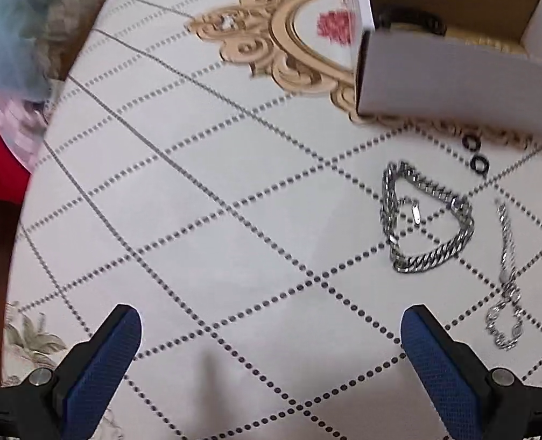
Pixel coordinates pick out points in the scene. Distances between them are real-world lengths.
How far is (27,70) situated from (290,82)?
301 mm

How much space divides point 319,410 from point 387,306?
0.064 meters

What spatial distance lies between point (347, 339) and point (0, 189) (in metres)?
0.638

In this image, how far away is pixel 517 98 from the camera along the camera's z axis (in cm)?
15.2

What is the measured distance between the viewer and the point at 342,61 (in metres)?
0.219

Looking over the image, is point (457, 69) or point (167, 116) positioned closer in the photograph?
point (457, 69)

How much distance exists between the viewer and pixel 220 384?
0.514 feet

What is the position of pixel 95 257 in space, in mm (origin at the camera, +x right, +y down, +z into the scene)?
(-111, 24, 188)

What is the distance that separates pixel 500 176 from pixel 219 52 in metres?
0.226

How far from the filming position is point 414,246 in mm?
169

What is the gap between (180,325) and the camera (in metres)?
0.170

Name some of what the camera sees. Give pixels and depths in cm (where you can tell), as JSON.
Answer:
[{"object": "black band", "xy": [409, 18]}, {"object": "tablecloth", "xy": [170, 224], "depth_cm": 19.0}]

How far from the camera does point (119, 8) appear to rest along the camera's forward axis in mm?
288

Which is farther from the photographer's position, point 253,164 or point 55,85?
point 55,85

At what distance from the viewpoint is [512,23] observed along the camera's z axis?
7.75 inches

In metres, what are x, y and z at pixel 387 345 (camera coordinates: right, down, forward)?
(0.060, 0.064, 0.154)

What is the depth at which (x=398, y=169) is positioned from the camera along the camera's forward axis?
18.5cm

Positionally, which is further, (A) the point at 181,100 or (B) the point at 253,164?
(A) the point at 181,100
